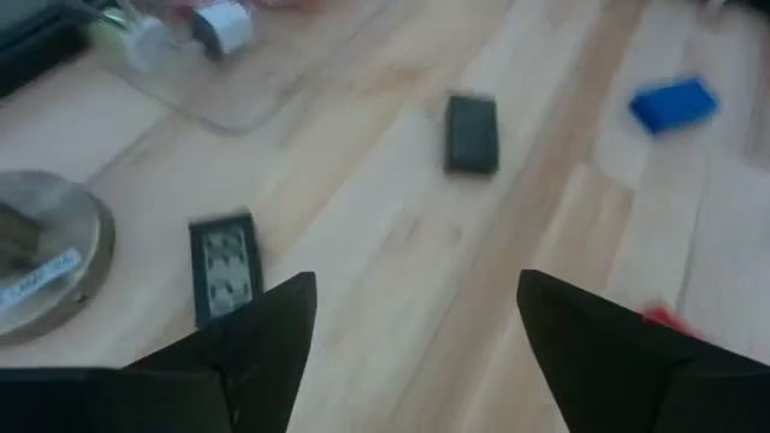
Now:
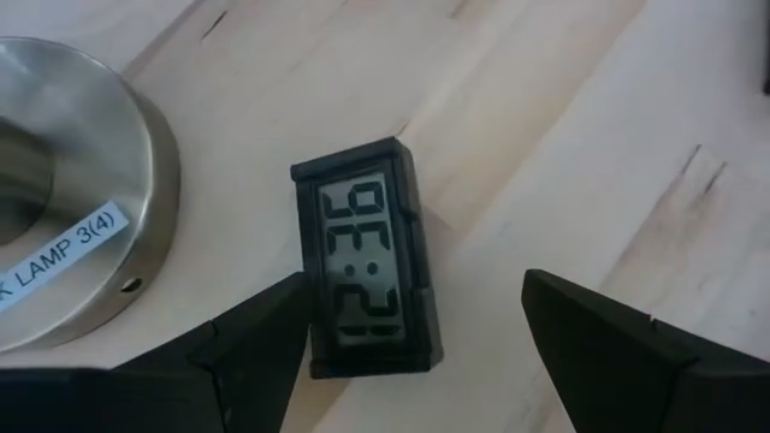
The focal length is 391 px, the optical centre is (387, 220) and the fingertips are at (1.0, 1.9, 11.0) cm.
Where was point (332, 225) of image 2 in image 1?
[211, 254]
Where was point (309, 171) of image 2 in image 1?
[198, 228]
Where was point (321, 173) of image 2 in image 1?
[206, 227]
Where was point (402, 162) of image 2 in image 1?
[252, 221]
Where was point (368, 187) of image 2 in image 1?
[233, 234]
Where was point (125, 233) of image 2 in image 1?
[79, 266]
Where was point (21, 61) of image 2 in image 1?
[27, 183]
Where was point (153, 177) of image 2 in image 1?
[98, 236]
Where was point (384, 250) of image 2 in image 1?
[242, 266]
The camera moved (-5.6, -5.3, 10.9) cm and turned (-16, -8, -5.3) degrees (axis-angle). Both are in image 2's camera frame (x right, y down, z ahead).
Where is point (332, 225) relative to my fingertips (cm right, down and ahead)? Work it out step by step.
In image 1: (211, 254)
Lens distortion: small
With the camera's turn undone = (211, 254) rotated by (16, 8, 5.3) degrees = (273, 131)
Parallax in y = 131 − 225 = -94 px
Pixels from centre = 131 − 220 = -89 px
Depth = (focal length × move down − pixels from centre × move ahead) / parallax = (391 × (-5.3) − (-89) × 10.9) / (-94) = (-2072.3 − (-970.1)) / (-94) = -1102.2 / (-94) = 11.7 cm
Right of the camera = (x − centre x) × depth / focal length = (332 − 387) × 11.7 / 391 = -1.6 cm
Down from the camera = (y − centre y) × depth / focal length = (225 − 220) × 11.7 / 391 = 0.1 cm
Offset = (right, down, depth) − fingertips = (-1.6, 0.1, 11.7) − (1.0, 1.9, 11.0) = (-2.6, -1.8, 0.7) cm
Would the fingertips close on that exact spot? maybe
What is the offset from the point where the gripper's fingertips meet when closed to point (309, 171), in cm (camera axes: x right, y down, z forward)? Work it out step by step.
In image 1: (198, 228)
Lens distortion: small
With the camera's turn undone = (198, 228) rotated by (16, 8, 5.3) degrees = (261, 104)
Parallax in y = 104 − 171 = -67 px
Pixels from centre = 104 − 220 = -116 px
Depth = (focal length × move down − pixels from centre × move ahead) / parallax = (391 × (-5.3) − (-116) × 10.9) / (-67) = (-2072.3 − (-1264.4)) / (-67) = -807.9 / (-67) = 12.1 cm
Right of the camera = (x − centre x) × depth / focal length = (309 − 387) × 12.1 / 391 = -2.4 cm
Down from the camera = (y − centre y) × depth / focal length = (171 − 220) × 12.1 / 391 = -1.5 cm
Offset = (right, down, depth) − fingertips = (-2.4, -1.5, 12.1) − (1.0, 1.9, 11.0) = (-3.4, -3.4, 1.1) cm
Would the fingertips close on that exact spot? no
